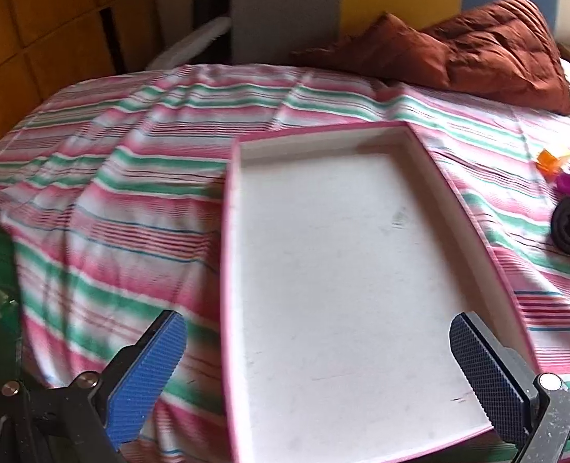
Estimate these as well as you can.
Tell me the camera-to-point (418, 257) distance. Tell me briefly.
23.5 centimeters from the camera.
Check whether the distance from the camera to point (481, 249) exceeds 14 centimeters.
Yes
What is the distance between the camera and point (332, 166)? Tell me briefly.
Roughly 31.3 centimeters from the viewpoint.
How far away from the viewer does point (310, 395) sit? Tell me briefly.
Roughly 18.0 centimeters.
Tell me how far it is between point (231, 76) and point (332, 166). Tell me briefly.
Estimated: 29.6 centimeters.
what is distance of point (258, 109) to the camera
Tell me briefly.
The depth is 39.8 centimeters.
